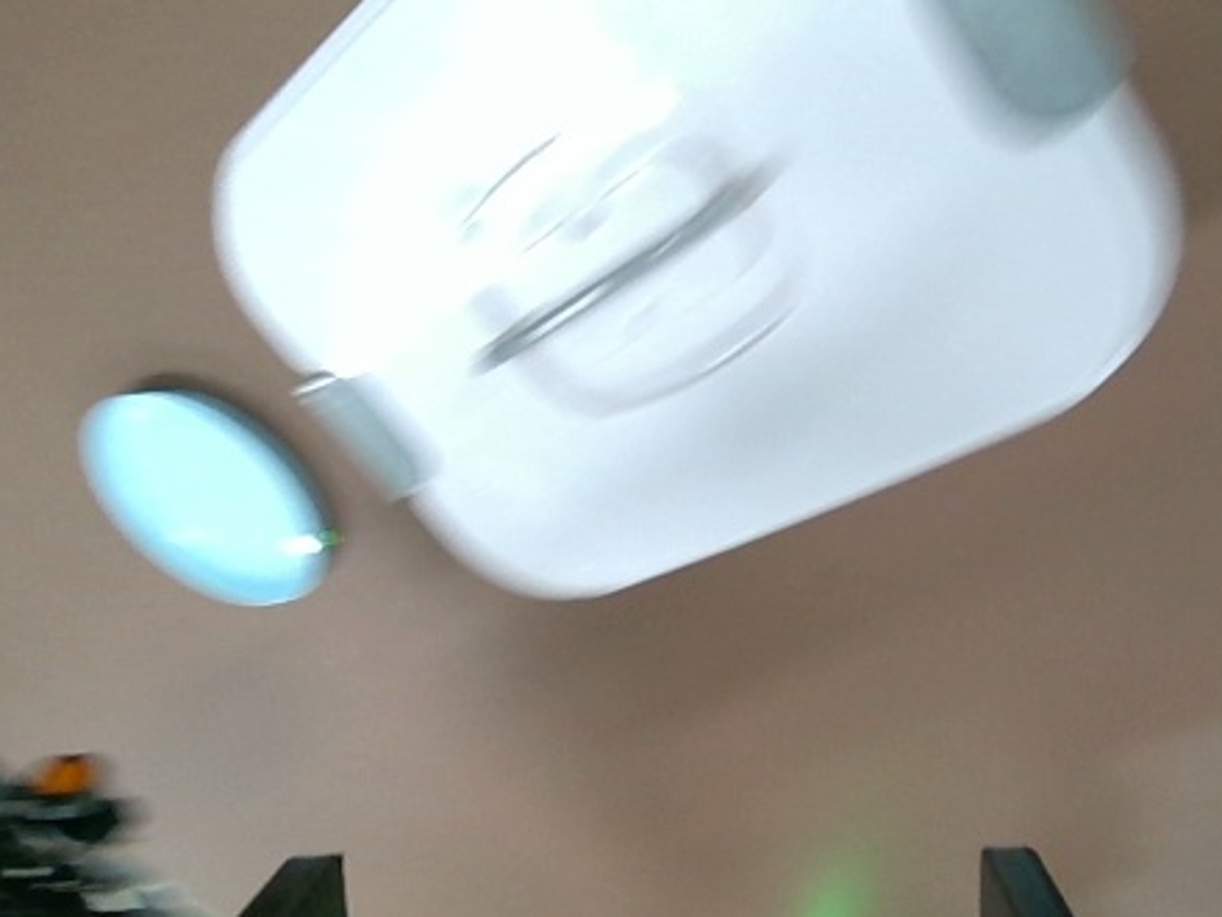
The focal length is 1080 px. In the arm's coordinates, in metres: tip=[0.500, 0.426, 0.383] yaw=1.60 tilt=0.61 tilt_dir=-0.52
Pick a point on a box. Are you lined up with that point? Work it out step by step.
Box: at (704, 195)
Going straight down, the gripper lands at: (949, 251)
Error right in the image ≈ -0.083 m
Error up in the image ≈ 0.009 m
Image right, in the arm's axes = (cos(yaw), sin(yaw)) = (cos(1.60), sin(1.60)) = (-0.029, 1.000)
Image up, in the arm's axes = (-sin(yaw), cos(yaw)) = (-1.000, -0.029)
Move = error right × image right + error up × image up = -0.083 × (-0.029, 1.000) + 0.009 × (-1.000, -0.029) = (-0.007, -0.083) m
New position = tip + move = (0.500, 0.426) + (-0.007, -0.083) = (0.493, 0.343) m
Distance to move = √((-0.007)² + (-0.083)²) = 0.083 m
Lined up (within 0.02 m)? 0.083 ≥ 0.02, so no
